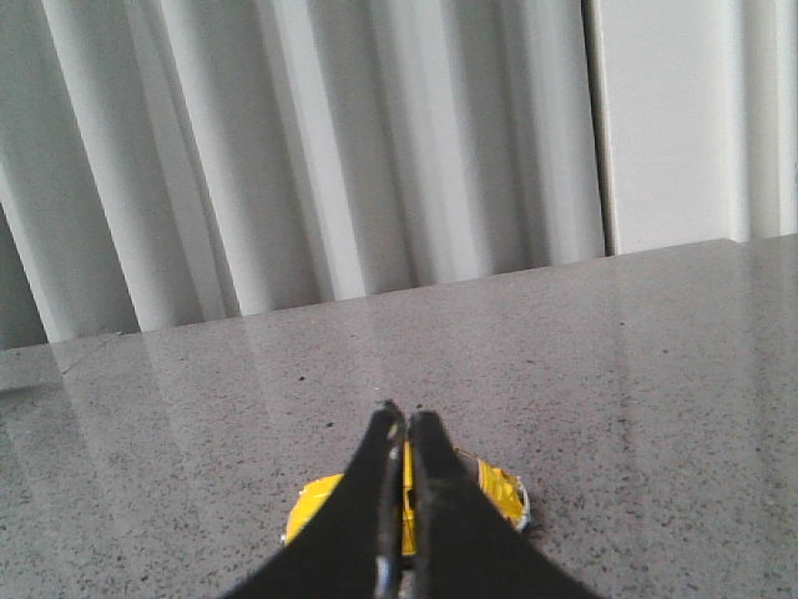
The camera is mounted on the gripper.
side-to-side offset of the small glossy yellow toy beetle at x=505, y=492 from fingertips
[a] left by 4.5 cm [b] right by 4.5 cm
[b]
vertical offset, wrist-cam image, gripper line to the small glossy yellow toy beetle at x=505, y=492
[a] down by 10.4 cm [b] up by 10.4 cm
[a]
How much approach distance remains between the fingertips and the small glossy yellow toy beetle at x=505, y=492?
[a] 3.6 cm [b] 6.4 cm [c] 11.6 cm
[c]
